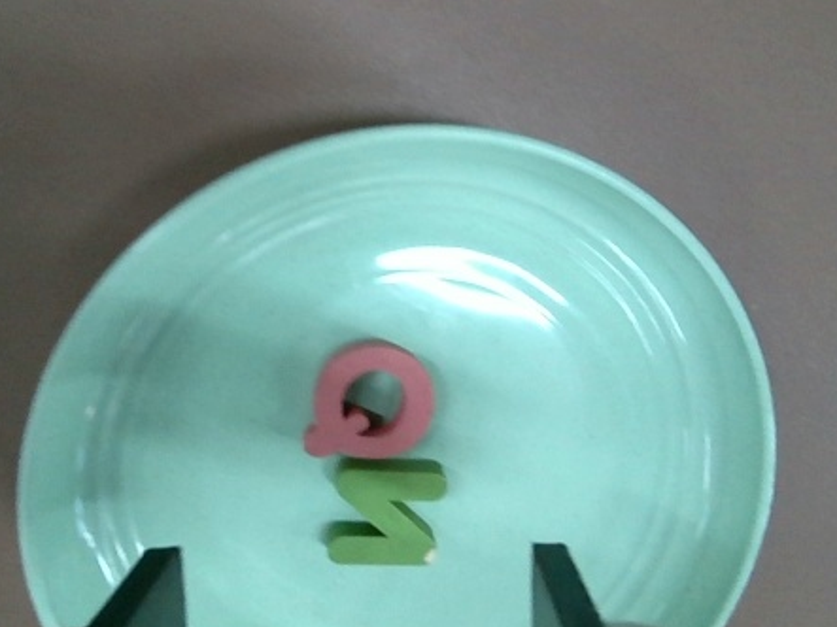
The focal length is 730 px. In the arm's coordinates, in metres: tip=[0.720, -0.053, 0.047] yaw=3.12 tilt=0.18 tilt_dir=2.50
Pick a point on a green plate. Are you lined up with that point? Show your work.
Green plate: at (628, 321)
Where the gripper would land: (344, 492)
Gap right in the picture ~ 0.078 m
Gap up in the picture ~ 0.045 m
Picture right, in the arm's axes = (cos(yaw), sin(yaw)) = (cos(3.12), sin(3.12)) = (-1.000, 0.022)
Picture up, in the arm's axes = (-sin(yaw), cos(yaw)) = (-0.022, -1.000)
Move = gap right * picture right + gap up * picture up = 0.078 * (-1.000, 0.022) + 0.045 * (-0.022, -1.000) = (-0.079, -0.043) m
New position = tip + move = (0.720, -0.053) + (-0.079, -0.043) = (0.641, -0.096) m
Distance to move = sqrt((-0.079)**2 + (-0.043)**2) = 0.090 m
Lined up (within 0.02 m)? 0.090 >= 0.02, so no
